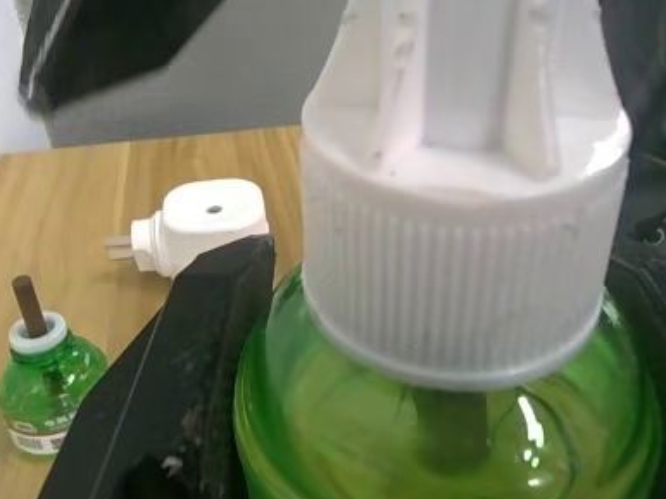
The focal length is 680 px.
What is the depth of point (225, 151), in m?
0.519
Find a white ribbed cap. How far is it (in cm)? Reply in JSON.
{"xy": [468, 130], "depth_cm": 5.5}
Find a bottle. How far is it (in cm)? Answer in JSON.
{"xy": [57, 366], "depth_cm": 26.7}
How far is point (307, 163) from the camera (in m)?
0.060
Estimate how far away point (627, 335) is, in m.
0.070
